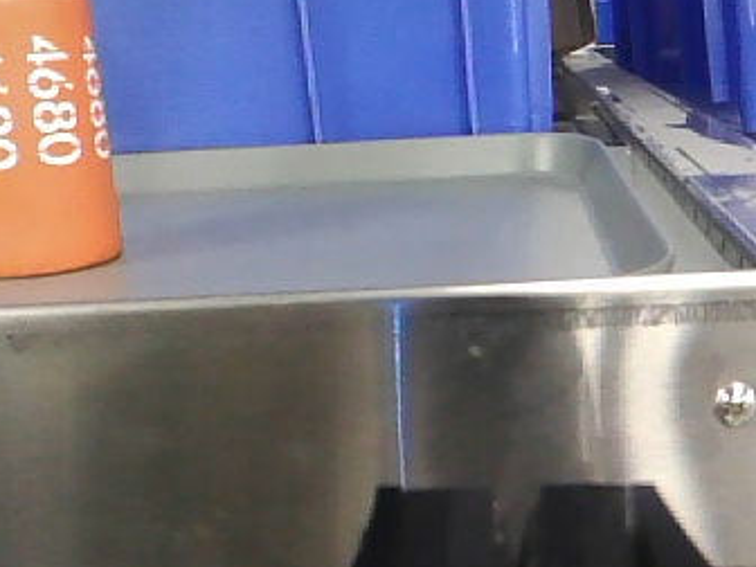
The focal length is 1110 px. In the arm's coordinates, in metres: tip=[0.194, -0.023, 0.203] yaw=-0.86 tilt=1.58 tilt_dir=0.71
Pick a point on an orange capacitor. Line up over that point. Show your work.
Orange capacitor: at (14, 127)
Spot straight below the gripper: (503, 536)
Error right in the picture ≈ -0.138 m
Error up in the picture ≈ 0.210 m
Picture right, in the arm's axes = (cos(yaw), sin(yaw)) = (cos(-0.86), sin(-0.86)) = (0.652, -0.758)
Picture up, in the arm's axes = (-sin(yaw), cos(yaw)) = (0.758, 0.652)
Move = error right × picture right + error up × picture up = -0.138 × (0.652, -0.758) + 0.210 × (0.758, 0.652) = (0.069, 0.242) m
Target = tip + move = (0.194, -0.023) + (0.069, 0.242) = (0.263, 0.219) m
Length of the move = √(0.069² + 0.242²) = 0.252 m
Already lined up (within 0.02 m)? 0.252 ≥ 0.02, so no
